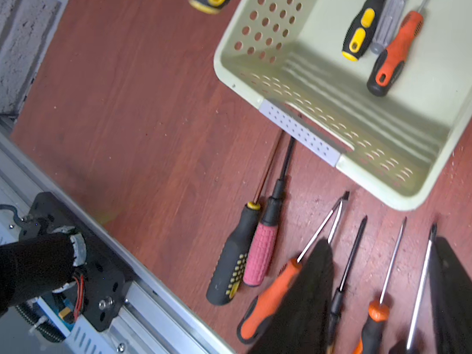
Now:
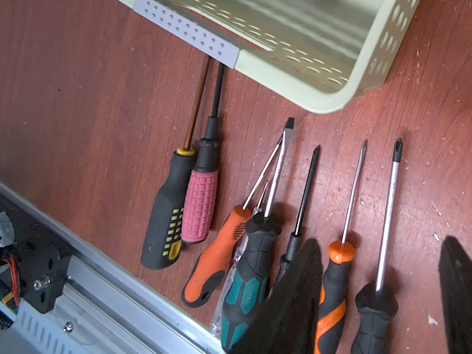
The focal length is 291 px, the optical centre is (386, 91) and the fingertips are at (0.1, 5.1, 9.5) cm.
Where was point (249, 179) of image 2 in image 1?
[303, 236]
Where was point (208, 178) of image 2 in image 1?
[272, 231]
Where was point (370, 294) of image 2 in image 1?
[400, 351]
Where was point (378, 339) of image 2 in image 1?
out of view
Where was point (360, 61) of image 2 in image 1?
[434, 171]
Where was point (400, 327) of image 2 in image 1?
out of view
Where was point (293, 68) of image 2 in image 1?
[375, 168]
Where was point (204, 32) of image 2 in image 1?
[314, 137]
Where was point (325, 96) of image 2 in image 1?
[403, 199]
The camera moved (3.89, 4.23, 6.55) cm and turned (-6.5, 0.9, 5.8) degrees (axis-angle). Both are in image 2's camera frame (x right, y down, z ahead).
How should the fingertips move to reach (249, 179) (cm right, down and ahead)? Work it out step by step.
Match in image 1: (303, 236)
Lens distortion: small
Without the rotation = (303, 236) rotated by (6.5, -0.9, -5.8) degrees = (315, 205)
Parallax in x = 315 - 249 = 66 px
Pixels from centre = 315 - 386 = -71 px
Depth = (focal length * move right - pixels from centre * move ahead) / parallax = (291 * 3.89 - (-71) * 6.55) / 66 = (1131.99 - (-465.05)) / 66 = 1597.04 / 66 = 24.2 cm
Right of the camera ~ -11.4 cm
Down from the camera ~ 6.8 cm
From the fingertips = (right, down, depth) - fingertips = (-11.4, 6.8, 24.2) - (0.1, 5.1, 9.5) = (-11.5, 1.7, 14.7) cm
Would closing now pinch that exact spot? no
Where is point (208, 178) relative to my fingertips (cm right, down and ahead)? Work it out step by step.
Match in image 1: (272, 231)
Lens distortion: small
Without the rotation = (272, 231) rotated by (6.5, -0.9, -5.8) degrees = (285, 203)
Parallax in x = 285 - 208 = 77 px
Pixels from centre = 285 - 386 = -101 px
Depth = (focal length * move right - pixels from centre * move ahead) / parallax = (291 * 3.89 - (-101) * 6.55) / 77 = (1131.99 - (-661.55)) / 77 = 1793.54 / 77 = 23.3 cm
Right of the camera ~ -14.3 cm
Down from the camera ~ 6.4 cm
From the fingertips = (right, down, depth) - fingertips = (-14.3, 6.4, 23.3) - (0.1, 5.1, 9.5) = (-14.4, 1.3, 13.8) cm
Would closing now pinch that exact spot? no
